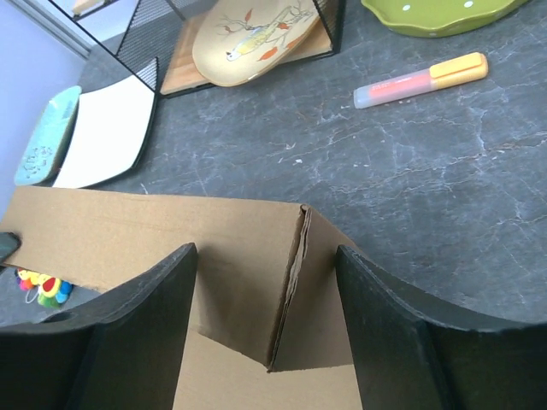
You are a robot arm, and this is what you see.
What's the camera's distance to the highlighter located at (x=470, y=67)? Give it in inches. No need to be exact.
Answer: approximately 11 inches
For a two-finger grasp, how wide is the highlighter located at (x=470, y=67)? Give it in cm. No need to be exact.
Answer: approximately 2 centimetres
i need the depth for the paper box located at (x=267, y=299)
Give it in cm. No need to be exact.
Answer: approximately 12 centimetres
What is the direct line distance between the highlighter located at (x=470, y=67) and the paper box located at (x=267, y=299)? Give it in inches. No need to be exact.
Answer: approximately 11 inches
